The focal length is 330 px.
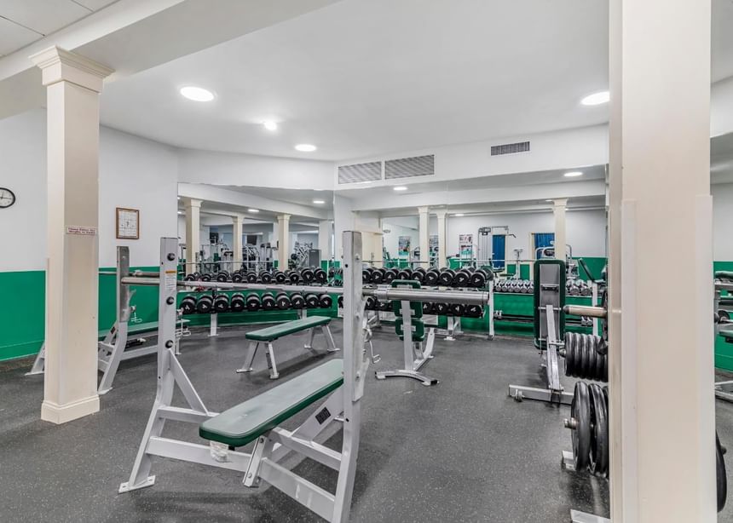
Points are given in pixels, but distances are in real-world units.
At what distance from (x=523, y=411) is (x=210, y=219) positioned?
5033 millimetres

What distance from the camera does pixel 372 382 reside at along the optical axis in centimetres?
279

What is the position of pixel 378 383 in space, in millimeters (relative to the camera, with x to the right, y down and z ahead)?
(104, 1033, 2777)

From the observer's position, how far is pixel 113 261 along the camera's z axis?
12.7 feet

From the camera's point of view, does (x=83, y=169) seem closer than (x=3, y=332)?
Yes

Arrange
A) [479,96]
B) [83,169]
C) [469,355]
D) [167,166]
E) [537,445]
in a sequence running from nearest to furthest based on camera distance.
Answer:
[537,445]
[83,169]
[479,96]
[469,355]
[167,166]

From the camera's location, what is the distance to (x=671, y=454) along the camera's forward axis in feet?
2.21

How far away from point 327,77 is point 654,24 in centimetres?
240

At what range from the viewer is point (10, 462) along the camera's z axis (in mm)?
1662

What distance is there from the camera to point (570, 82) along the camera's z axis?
2.73 metres

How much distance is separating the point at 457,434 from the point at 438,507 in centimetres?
62

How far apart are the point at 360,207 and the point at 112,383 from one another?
393 centimetres

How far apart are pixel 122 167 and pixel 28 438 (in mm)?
3112

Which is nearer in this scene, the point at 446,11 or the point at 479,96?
the point at 446,11

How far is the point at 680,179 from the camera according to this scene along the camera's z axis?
0.67 meters

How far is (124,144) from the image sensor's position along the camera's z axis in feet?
12.9

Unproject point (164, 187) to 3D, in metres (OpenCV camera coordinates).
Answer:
(-2.69, -0.98, 4.36)

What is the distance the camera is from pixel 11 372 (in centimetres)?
295

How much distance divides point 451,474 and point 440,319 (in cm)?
337

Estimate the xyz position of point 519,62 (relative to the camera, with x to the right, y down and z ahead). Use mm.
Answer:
(1142, -1485, 2453)

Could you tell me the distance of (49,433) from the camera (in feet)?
6.34

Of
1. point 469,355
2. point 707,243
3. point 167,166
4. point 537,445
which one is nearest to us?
point 707,243

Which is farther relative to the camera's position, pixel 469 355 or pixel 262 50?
pixel 469 355
